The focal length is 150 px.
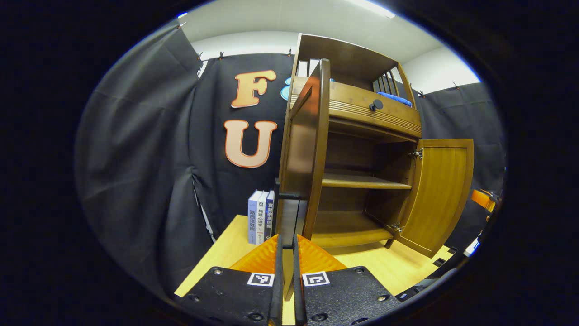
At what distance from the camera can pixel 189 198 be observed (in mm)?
723

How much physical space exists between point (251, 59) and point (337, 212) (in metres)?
1.377

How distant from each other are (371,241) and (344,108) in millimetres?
603

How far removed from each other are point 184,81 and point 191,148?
0.533 m

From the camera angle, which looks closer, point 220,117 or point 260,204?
point 260,204

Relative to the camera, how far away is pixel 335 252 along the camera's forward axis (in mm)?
502

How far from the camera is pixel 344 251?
19.81 inches

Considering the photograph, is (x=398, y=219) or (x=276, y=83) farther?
(x=276, y=83)

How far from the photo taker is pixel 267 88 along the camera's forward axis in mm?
782

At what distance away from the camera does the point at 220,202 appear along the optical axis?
902 mm

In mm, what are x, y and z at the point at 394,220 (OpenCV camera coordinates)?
(501, 298, 499)

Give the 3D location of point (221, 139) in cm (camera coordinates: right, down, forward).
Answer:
(-41.6, -17.9, 82.2)

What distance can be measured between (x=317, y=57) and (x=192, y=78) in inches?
33.99

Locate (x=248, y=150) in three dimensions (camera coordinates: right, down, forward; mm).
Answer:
(-238, -97, 823)

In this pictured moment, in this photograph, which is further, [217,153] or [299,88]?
[217,153]

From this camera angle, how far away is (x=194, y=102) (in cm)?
72.4

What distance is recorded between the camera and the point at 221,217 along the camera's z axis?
0.924m

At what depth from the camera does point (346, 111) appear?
0.404m

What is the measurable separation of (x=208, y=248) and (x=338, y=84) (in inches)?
52.57

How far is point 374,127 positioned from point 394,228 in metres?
0.525

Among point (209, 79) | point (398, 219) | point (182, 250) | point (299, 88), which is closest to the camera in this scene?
point (299, 88)

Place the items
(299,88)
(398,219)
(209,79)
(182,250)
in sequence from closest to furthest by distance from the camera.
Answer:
(299,88)
(398,219)
(182,250)
(209,79)

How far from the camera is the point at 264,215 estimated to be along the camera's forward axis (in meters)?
0.548
